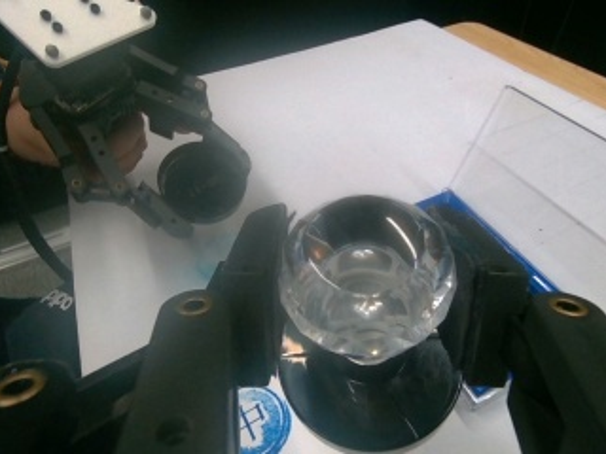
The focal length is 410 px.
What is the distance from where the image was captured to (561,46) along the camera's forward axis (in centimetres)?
124.5

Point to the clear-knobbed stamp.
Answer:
(364, 275)

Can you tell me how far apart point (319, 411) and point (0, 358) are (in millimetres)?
309

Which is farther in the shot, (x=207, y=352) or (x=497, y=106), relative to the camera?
(x=497, y=106)

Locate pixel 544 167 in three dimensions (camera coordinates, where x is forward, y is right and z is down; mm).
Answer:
(262, 159, -39)

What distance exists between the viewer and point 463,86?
445 mm

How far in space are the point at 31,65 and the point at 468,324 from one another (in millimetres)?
269

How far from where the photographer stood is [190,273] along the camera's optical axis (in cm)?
29.1

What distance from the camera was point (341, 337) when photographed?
0.253ft

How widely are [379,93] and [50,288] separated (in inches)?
43.35

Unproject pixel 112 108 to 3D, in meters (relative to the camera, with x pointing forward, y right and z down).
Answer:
(0.261, -0.118, -0.074)

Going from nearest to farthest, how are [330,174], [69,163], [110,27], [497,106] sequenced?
[110,27]
[69,163]
[497,106]
[330,174]

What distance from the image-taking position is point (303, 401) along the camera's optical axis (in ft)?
0.296

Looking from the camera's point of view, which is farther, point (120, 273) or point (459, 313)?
point (120, 273)

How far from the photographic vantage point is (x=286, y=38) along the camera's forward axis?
3.527 ft

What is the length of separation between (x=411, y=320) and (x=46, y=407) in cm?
5.9

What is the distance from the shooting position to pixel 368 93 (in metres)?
0.448

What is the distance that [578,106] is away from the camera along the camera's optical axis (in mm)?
400
